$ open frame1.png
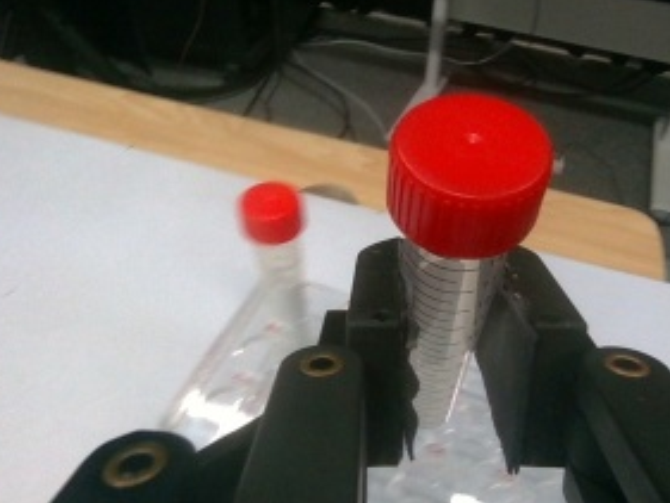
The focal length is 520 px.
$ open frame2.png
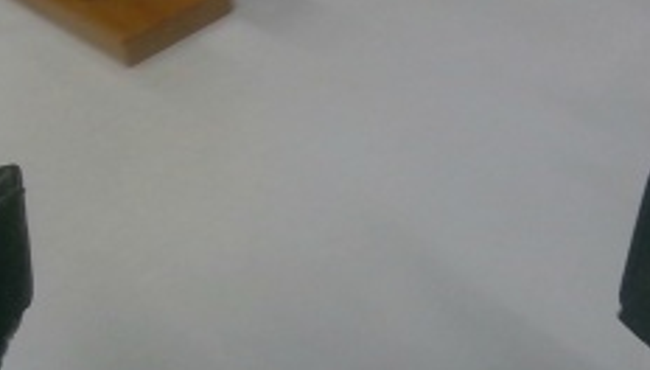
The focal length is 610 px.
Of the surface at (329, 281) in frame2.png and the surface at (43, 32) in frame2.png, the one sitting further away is the surface at (43, 32) in frame2.png.
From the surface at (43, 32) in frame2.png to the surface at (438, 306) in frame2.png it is 225 mm.
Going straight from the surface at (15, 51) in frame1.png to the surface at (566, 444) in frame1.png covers 1731 mm.
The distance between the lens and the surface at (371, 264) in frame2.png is 191 mm.
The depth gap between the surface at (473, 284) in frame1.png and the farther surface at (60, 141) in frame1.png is 345 mm.
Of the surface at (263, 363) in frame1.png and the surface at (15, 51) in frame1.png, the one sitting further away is the surface at (15, 51) in frame1.png.
